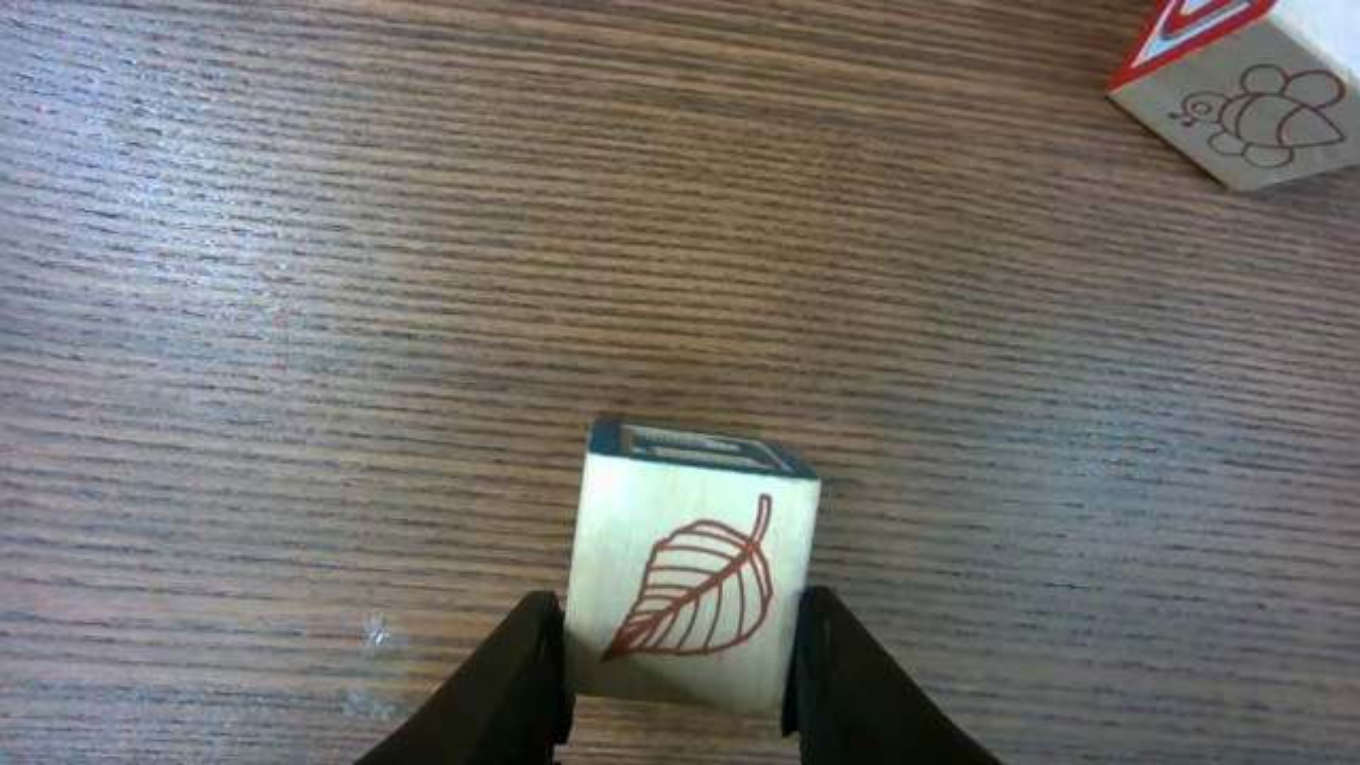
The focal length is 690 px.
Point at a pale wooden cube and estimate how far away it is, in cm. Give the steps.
Pixel: (695, 519)
Endpoints: (574, 553), (801, 586)
Size in pixels = sqrt((801 - 574)**2 + (586 - 553)**2) = 229 px
Physical size ~ 2.9 cm
Distance = focal length * physical size / size in pixels = 690 * 2.9 / 229 = 8.7 cm
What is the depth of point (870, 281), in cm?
11.8
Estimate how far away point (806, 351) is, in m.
0.118
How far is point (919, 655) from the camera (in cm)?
12.3
